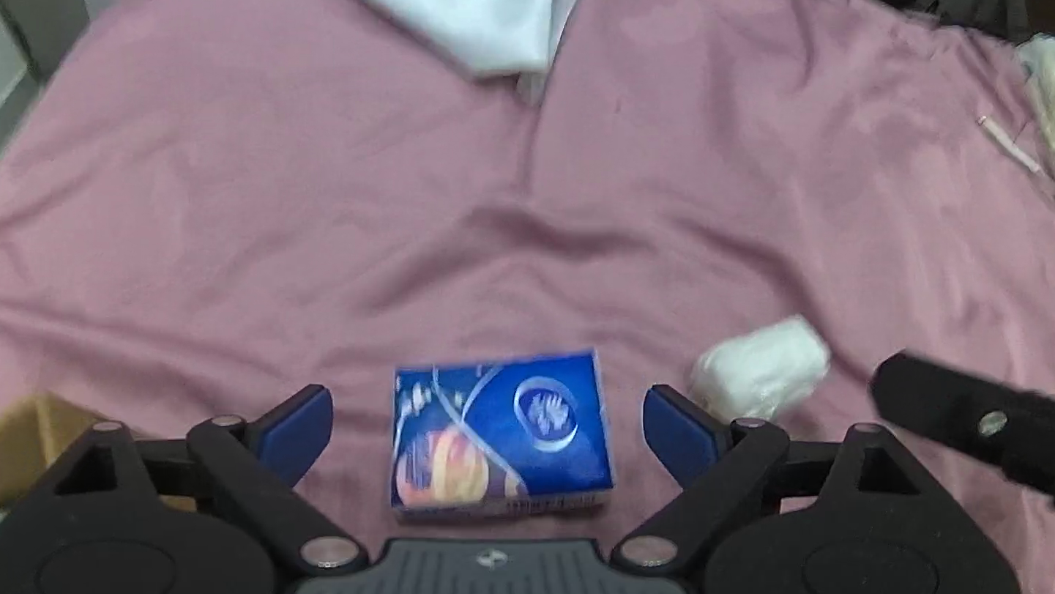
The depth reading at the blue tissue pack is seventeen centimetres.
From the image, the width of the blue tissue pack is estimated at seven centimetres.
